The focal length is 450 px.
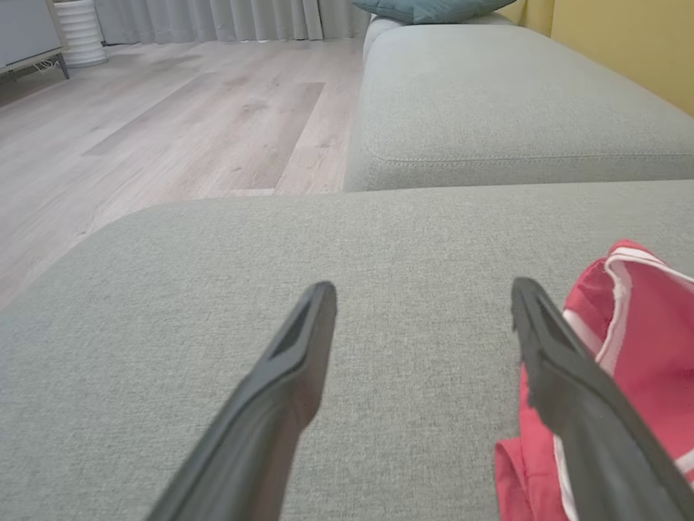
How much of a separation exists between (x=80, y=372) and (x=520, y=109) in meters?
0.610

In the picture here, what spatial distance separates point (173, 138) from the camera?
1.743m

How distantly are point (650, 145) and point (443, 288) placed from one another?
0.476 meters

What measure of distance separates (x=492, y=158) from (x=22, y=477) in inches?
21.15

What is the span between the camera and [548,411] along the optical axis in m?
0.077

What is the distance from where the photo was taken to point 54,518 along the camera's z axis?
203mm

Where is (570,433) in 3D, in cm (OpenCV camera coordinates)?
(3.8, 3.0, 7.1)

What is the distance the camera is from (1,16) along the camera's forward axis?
225.0 cm

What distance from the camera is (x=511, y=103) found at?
64.9 centimetres

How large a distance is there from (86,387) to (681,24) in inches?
39.13

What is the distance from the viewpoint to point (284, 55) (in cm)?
298.9

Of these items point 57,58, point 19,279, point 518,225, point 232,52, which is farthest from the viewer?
point 232,52

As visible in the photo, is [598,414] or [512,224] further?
[512,224]

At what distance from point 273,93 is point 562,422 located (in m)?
2.301

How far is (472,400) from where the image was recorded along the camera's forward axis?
8.32 inches

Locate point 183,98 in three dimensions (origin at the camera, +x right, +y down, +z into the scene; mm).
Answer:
(-750, -759, 2200)

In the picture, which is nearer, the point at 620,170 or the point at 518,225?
the point at 518,225

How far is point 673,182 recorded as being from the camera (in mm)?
387

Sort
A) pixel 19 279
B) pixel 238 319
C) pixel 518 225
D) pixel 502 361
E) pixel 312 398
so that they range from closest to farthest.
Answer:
pixel 312 398 < pixel 502 361 < pixel 238 319 < pixel 518 225 < pixel 19 279

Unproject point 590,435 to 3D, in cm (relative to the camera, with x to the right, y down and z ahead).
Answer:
(3.8, 2.8, 6.4)

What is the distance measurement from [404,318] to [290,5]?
3692 millimetres

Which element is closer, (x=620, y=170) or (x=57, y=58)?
(x=620, y=170)

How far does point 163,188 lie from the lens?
1.379 metres
